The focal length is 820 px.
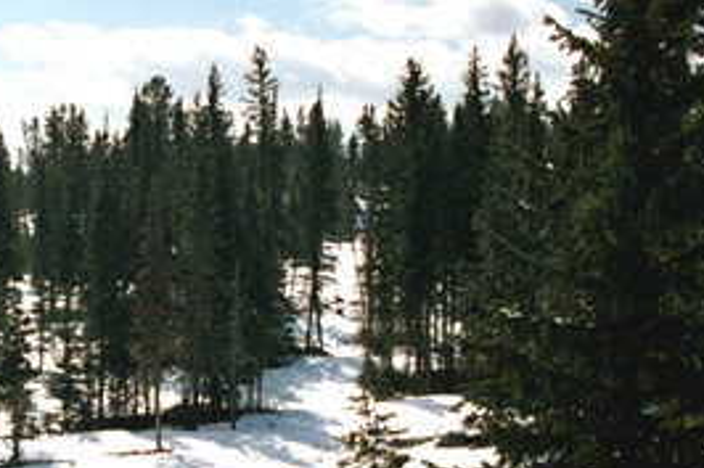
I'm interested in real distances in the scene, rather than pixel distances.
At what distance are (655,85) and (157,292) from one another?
43.4 metres

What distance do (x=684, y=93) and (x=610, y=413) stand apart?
3.43 metres

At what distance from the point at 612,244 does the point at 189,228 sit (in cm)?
4622

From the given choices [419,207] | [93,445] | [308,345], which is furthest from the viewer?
[308,345]

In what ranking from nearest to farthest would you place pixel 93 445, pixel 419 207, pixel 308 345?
1. pixel 93 445
2. pixel 419 207
3. pixel 308 345

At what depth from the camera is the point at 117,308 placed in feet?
177

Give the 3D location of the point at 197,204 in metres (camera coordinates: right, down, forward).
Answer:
(-10.01, -1.71, 52.06)

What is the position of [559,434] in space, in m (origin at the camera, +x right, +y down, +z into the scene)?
(2.13, 2.13, 8.68)

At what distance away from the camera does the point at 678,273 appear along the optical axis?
8.75m

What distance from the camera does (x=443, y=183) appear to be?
54501 millimetres

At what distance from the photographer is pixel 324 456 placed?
4135cm

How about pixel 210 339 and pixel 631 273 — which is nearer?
pixel 631 273

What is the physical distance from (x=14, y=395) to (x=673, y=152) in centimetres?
4456

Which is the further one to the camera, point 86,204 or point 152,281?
point 86,204

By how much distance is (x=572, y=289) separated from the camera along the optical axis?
878 centimetres

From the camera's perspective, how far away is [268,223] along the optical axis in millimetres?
64561

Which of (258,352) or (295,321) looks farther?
(295,321)

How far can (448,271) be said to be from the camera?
55058mm

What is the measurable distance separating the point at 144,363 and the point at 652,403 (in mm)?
43667

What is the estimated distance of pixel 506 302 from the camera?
9.13 metres

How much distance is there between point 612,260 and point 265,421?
42511mm

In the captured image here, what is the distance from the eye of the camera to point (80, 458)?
4279 cm

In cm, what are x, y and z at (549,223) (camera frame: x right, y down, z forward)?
(208, -6, 924)
